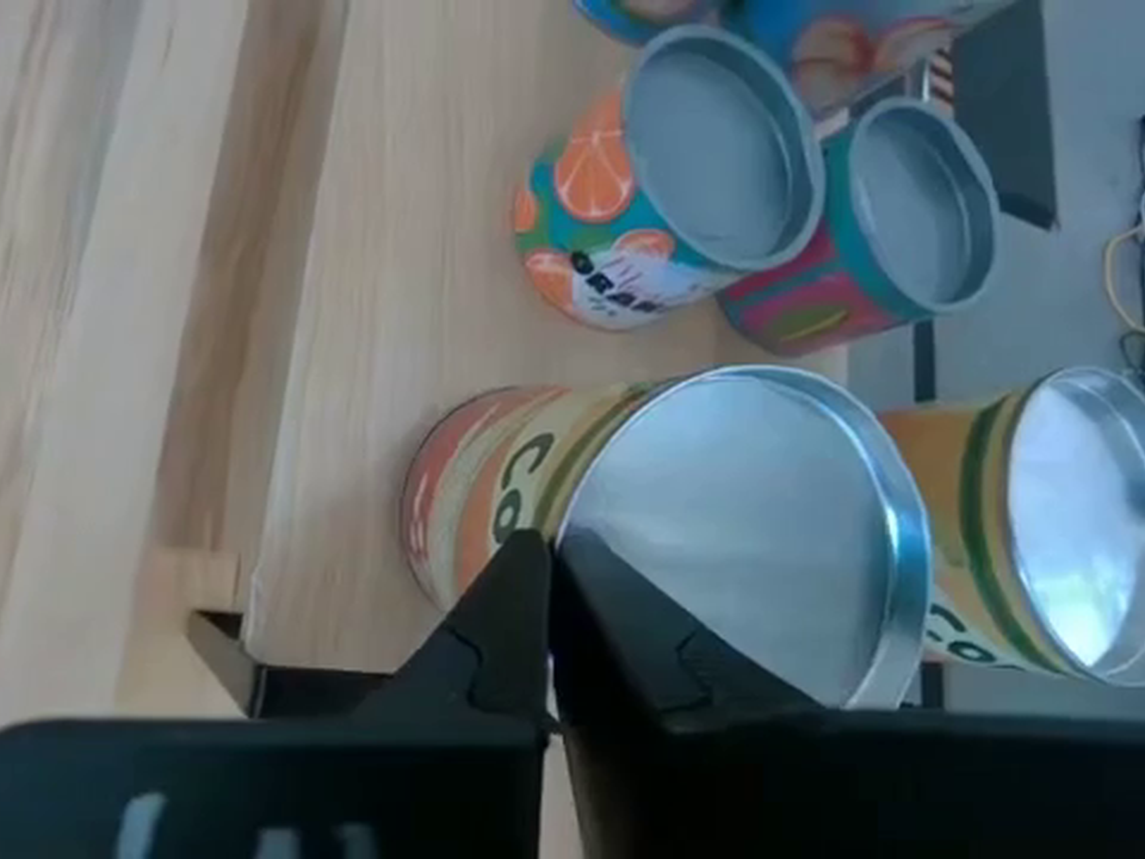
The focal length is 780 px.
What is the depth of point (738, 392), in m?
0.128
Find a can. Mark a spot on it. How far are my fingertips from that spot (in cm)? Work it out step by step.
Where the fingertips would meet: pixel (539, 571), depth ≈ 10.9 cm
Can: pixel (1048, 466), depth ≈ 17.2 cm
Forward = object depth - fingertip depth = 17.2 - 10.9 = 6.3 cm
Right of the fingertips ≈ 12.0 cm
Down from the fingertips ≈ -1.2 cm
Total distance = sqrt(forward^2 + right^2 + down^2) = sqrt(6.3^2 + 12.0^2 + (-1.2)^2) = 13.6 cm
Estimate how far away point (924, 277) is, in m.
0.210
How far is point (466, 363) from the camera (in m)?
0.208
